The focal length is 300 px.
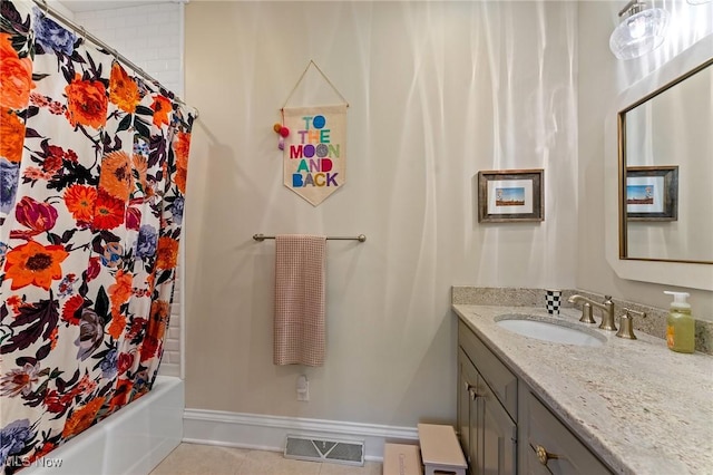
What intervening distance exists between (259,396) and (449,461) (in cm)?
109

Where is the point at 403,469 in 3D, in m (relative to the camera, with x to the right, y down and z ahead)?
(0.22, 1.08, 1.39)

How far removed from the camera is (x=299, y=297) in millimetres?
1656

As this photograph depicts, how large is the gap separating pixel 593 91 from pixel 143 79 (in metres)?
2.19

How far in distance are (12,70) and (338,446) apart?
204 cm

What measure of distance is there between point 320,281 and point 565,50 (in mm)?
1815

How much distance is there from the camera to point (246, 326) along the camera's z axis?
1779 millimetres

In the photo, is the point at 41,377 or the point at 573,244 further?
the point at 573,244

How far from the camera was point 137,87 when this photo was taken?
1.31 metres

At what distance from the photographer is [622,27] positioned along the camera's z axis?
1181mm

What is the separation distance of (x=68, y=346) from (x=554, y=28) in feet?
8.82

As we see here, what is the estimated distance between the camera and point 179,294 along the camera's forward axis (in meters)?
1.84

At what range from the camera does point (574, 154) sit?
5.20 ft

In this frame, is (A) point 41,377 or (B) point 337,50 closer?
(A) point 41,377

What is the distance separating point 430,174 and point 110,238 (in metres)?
1.53

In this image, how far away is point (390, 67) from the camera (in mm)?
1700

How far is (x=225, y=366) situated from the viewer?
5.88 feet

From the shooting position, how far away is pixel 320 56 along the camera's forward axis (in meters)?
1.74

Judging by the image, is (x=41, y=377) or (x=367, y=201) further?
(x=367, y=201)

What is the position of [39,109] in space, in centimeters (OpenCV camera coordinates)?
(-101, -41, 95)

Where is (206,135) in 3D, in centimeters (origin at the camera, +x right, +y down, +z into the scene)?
(-92, -63, 183)
